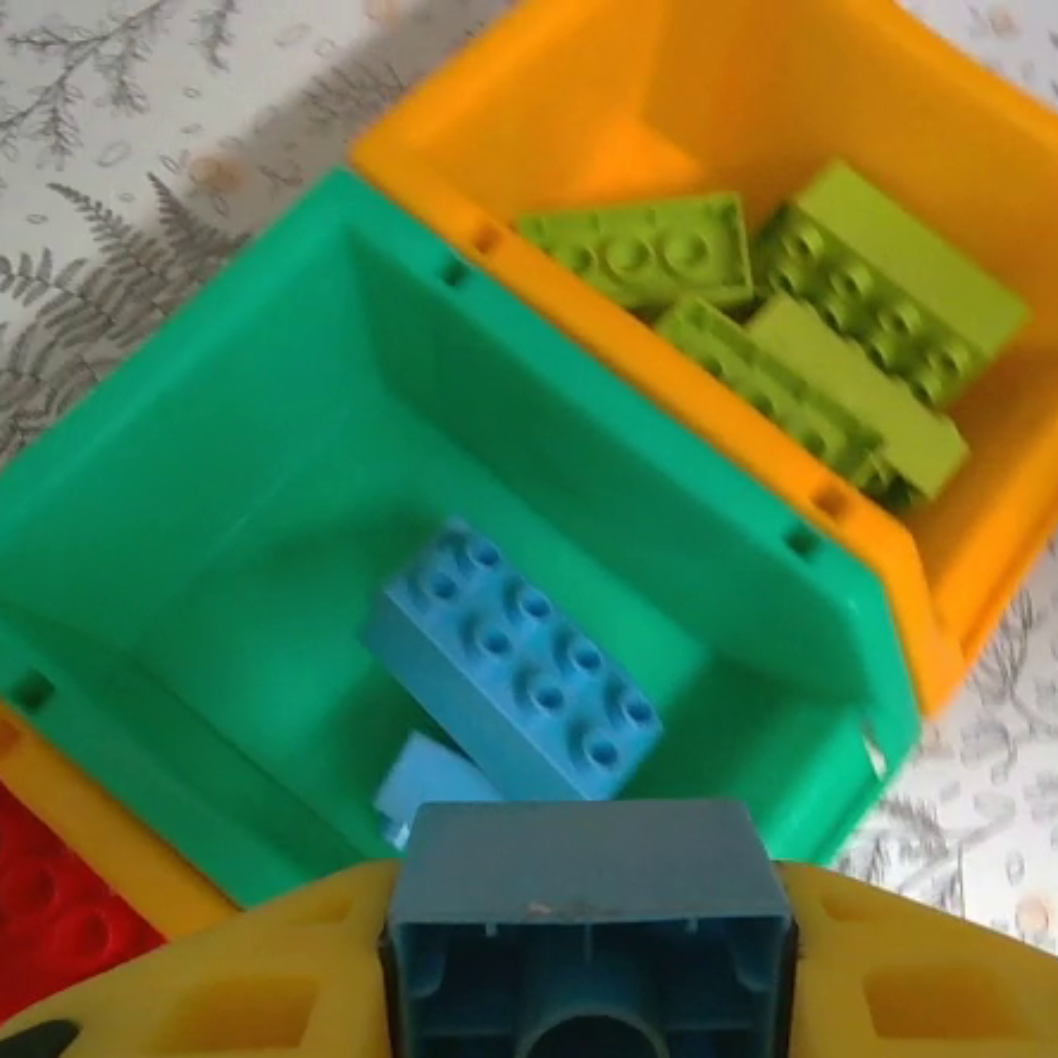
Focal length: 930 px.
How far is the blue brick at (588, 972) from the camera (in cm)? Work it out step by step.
Physical size ~ 3.0 cm
Edge pixels: (391, 972), (789, 972)
Size in the image = 789 - 391 = 398 px
Distance from the camera = focal length * physical size / size in the image = 930 * 3.0 / 398 = 7.0 cm
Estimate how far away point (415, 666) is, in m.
0.204
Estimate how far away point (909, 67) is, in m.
0.217
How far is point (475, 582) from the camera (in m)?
0.207
